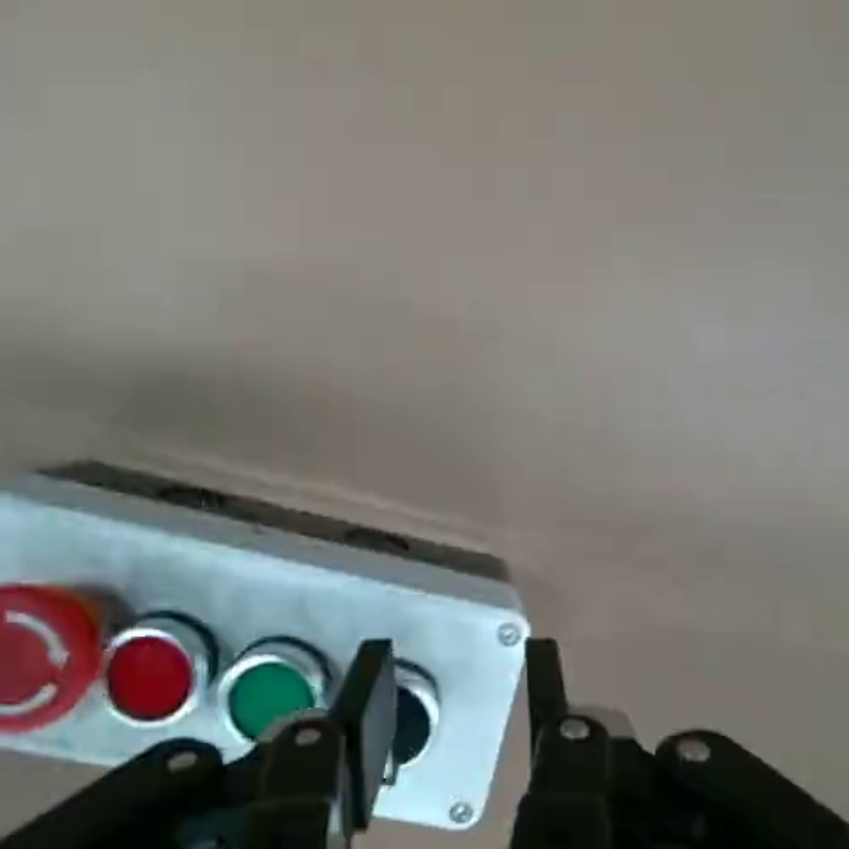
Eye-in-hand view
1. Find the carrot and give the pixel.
Can't see any carrot.
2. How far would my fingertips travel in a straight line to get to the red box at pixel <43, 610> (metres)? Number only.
Not in view.
